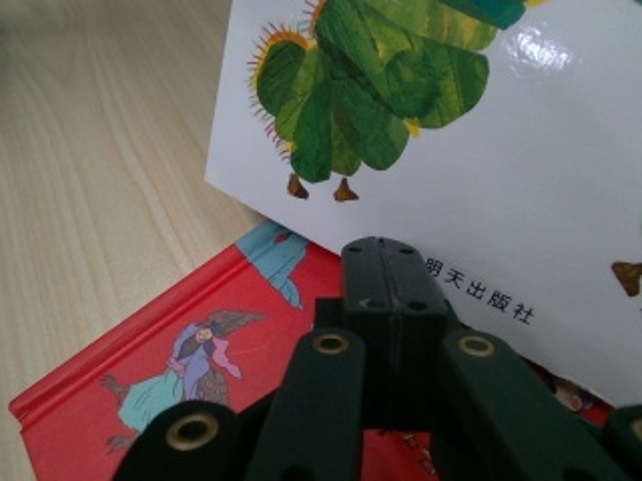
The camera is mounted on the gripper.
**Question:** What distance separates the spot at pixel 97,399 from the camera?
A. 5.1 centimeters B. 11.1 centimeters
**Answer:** B

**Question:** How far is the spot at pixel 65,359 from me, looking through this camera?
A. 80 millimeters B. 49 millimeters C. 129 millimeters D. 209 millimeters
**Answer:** C

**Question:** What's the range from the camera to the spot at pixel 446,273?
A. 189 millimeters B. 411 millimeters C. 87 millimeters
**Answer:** C

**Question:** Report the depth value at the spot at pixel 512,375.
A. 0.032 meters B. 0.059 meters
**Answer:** B

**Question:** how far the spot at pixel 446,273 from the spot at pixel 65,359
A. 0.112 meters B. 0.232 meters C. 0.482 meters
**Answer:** A

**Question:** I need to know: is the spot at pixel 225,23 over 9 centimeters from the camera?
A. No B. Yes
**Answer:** B

